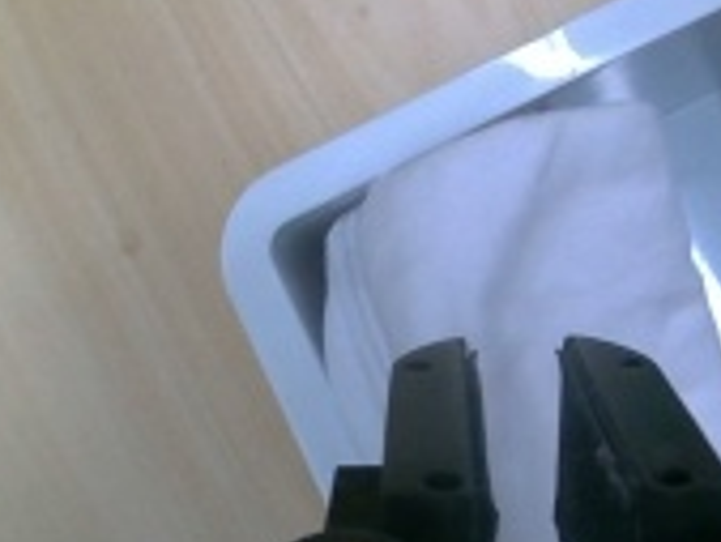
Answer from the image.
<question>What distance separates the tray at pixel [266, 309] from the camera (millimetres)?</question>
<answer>I'd say 161 mm.</answer>
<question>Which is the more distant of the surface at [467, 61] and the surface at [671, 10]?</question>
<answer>The surface at [467, 61] is the more distant one.</answer>
